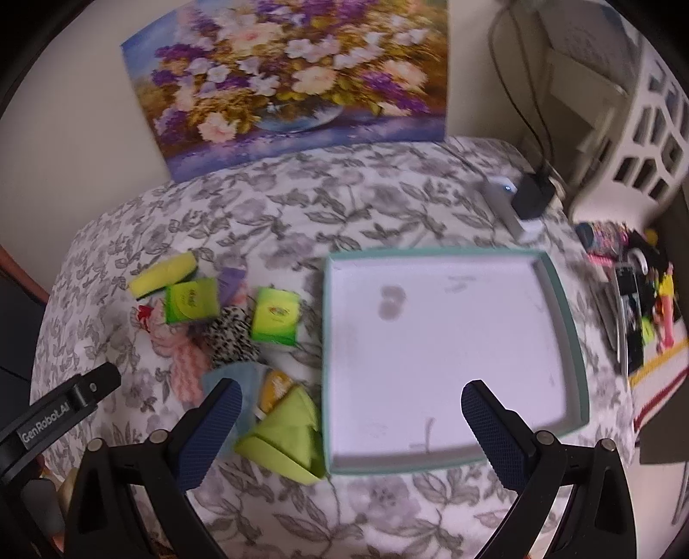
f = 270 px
<question>which of pixel [443, 310] and pixel [403, 108] does the camera see from farther away</question>
<answer>Pixel [403, 108] is more distant.</answer>
<question>Where along the depth axis is pixel [432, 97], counting from the camera?</question>
<answer>That's 0.356 meters.</answer>
<question>depth from camera for pixel [539, 353]</question>
<answer>Close to 0.248 meters.</answer>
<question>Which is at a greater distance from the camera, pixel [210, 411] or pixel [549, 187]?</question>
<answer>It's pixel [549, 187].</answer>
<question>Give me the range from the camera to pixel [380, 403].</question>
<answer>Around 0.245 meters.</answer>
